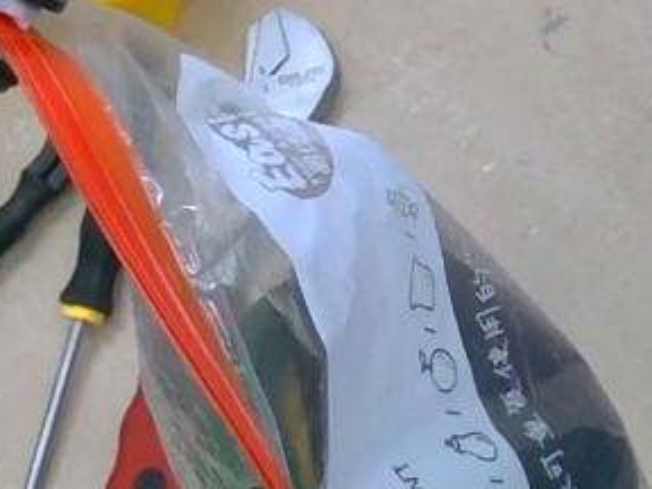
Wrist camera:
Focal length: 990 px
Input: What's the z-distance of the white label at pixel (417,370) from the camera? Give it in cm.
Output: 16.7 centimetres
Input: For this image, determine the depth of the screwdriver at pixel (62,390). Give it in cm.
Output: 37.9 centimetres
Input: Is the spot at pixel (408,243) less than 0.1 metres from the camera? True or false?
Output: false
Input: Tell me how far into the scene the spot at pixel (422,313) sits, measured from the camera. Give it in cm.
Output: 17.5 centimetres
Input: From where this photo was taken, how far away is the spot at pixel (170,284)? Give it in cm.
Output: 12.7 centimetres
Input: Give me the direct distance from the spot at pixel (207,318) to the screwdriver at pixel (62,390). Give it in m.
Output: 0.268 metres
